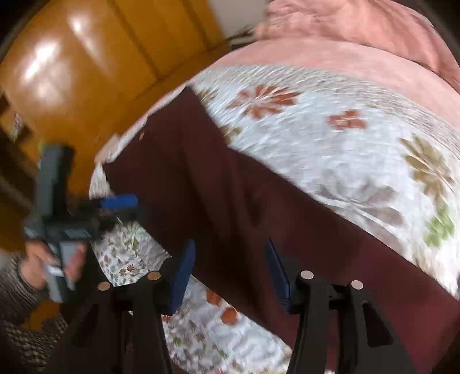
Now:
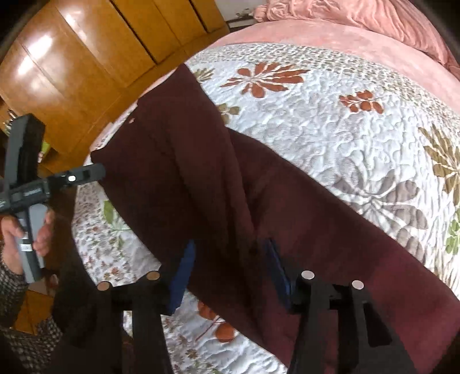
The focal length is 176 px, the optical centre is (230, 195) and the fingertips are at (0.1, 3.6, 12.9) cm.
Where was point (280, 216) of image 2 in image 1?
[275, 217]
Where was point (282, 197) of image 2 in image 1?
[276, 203]
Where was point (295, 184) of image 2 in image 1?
[287, 193]
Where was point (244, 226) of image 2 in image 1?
[245, 228]
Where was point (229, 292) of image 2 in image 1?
[233, 282]
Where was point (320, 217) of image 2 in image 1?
[308, 219]
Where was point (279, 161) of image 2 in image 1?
[274, 175]
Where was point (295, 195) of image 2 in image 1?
[287, 201]
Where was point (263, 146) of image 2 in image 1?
[261, 163]
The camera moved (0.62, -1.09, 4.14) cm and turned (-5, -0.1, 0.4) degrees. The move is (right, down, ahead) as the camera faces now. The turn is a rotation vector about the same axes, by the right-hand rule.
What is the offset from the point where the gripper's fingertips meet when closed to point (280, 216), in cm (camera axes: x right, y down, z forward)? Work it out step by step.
In image 1: (275, 217)
Lens distortion: small
With the camera's turn undone = (275, 217) rotated by (5, 0.1, -0.4) degrees = (275, 201)
Disparity in y = 201 - 216 = -15 px
Pixels from centre = 201 - 195 = 6 px
Depth = (focal length * move down - pixels from centre * move ahead) / disparity = (176 * (-1.09) - 6 * 4.14) / (-15) = (-191.84 - 24.84) / (-15) = -216.68 / (-15) = 14.4 cm
Right of the camera: about 4.3 cm
Down from the camera: about 1.7 cm
From the fingertips = (right, down, depth) - fingertips = (4.3, 1.7, 14.4) - (0.1, 3.6, 12.9) = (4.2, -1.9, 1.5) cm
Between the fingers? no
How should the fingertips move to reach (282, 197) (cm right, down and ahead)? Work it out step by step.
In image 1: (276, 203)
Lens distortion: too large to triangulate
Estimated depth: about 15.8 cm
Right of the camera: about 4.8 cm
Down from the camera: about 0.1 cm
From the fingertips = (right, down, depth) - fingertips = (4.8, 0.1, 15.8) - (0.1, 3.6, 12.9) = (4.7, -3.5, 2.9) cm
Between the fingers? no
